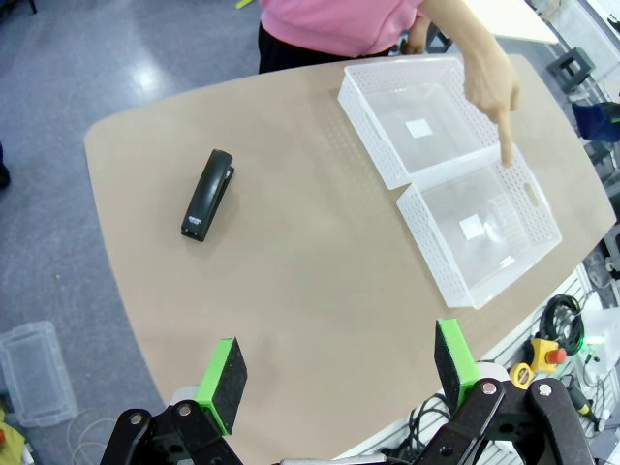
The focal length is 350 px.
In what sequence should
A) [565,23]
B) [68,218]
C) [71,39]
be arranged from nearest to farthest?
1. [68,218]
2. [71,39]
3. [565,23]

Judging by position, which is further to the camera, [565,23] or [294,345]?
[565,23]

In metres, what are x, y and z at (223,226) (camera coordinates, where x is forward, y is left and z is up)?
(0.476, 0.122, 0.016)

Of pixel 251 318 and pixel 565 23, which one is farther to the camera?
pixel 565 23

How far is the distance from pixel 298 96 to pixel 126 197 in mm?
330

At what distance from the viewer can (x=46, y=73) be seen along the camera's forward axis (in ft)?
4.52

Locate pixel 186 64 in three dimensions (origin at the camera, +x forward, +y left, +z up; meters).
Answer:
(1.602, 0.652, 0.905)

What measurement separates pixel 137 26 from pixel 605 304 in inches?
142.52

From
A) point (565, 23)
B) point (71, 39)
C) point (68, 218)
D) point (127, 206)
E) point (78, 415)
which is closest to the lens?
point (127, 206)

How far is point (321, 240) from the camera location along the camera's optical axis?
50.8cm

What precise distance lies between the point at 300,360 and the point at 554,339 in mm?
688

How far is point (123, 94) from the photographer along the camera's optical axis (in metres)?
1.46

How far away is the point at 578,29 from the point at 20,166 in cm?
493.1

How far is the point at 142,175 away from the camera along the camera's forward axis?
18.32 inches

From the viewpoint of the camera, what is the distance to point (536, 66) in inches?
98.27

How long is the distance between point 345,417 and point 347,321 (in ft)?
0.45

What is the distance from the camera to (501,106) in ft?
1.36

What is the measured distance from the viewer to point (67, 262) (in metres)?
1.18

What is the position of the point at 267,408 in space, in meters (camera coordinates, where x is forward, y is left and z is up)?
(0.420, 0.057, -0.223)

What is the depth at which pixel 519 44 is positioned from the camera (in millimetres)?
2537

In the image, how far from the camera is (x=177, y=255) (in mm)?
448

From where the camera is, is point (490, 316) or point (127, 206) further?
point (490, 316)

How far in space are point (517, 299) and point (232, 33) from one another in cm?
192.5
